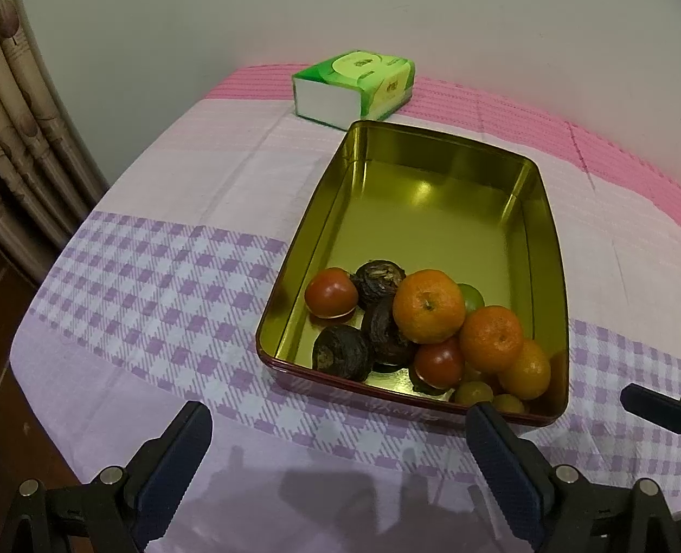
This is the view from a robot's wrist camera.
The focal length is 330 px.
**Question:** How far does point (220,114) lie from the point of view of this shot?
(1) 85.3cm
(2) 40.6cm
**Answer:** (2) 40.6cm

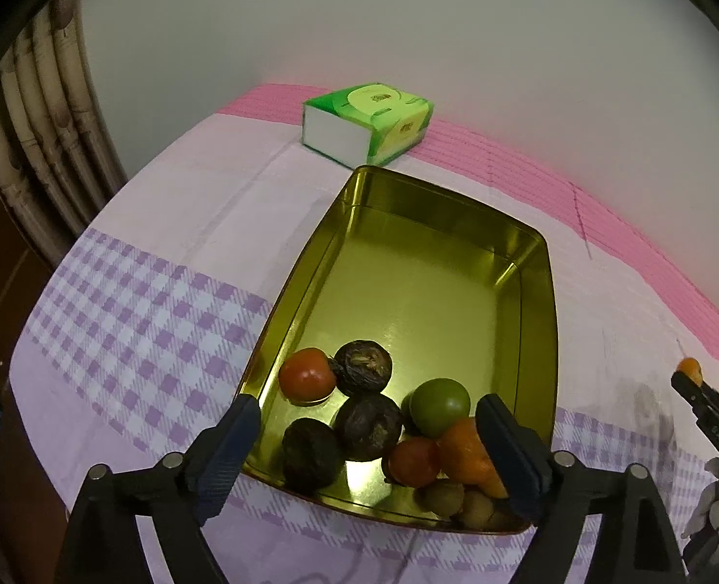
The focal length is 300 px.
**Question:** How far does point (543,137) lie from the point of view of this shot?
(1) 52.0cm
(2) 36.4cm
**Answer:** (2) 36.4cm

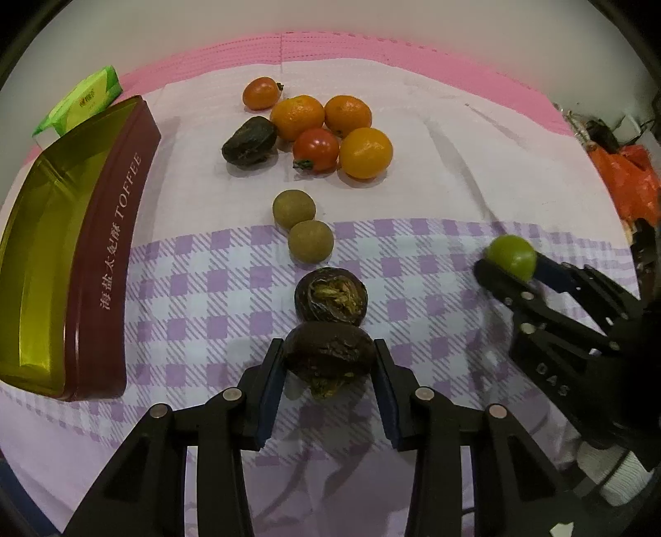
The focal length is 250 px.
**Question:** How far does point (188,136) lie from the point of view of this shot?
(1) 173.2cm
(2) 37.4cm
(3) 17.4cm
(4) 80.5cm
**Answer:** (3) 17.4cm

